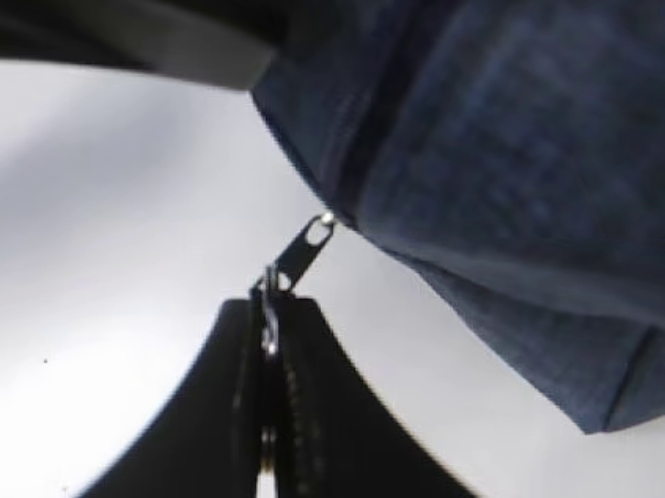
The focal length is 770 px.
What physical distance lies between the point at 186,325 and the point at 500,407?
0.10 meters

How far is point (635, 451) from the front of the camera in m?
0.22

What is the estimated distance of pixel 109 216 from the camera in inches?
10.71

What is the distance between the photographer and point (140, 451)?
7.7cm

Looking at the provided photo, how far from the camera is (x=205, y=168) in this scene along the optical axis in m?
0.27

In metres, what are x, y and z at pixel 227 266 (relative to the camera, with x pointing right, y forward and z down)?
(-0.035, 0.257, 0.006)

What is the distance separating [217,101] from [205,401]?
20.7 cm

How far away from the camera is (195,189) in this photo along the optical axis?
0.27 metres

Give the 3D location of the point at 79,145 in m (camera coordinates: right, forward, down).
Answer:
(-0.097, 0.289, -0.040)

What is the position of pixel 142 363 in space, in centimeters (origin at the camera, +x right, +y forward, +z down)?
(-6.3, 25.4, 3.8)

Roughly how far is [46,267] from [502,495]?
0.546ft

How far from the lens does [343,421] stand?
84mm

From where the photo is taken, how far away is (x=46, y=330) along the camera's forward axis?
10.39 inches

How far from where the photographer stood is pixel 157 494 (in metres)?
0.07

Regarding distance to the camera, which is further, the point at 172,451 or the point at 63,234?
the point at 63,234

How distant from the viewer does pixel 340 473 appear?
7.4 cm

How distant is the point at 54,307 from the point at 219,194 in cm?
7.0

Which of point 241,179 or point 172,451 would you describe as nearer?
point 172,451

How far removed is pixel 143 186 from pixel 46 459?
97 mm

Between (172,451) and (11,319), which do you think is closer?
(172,451)
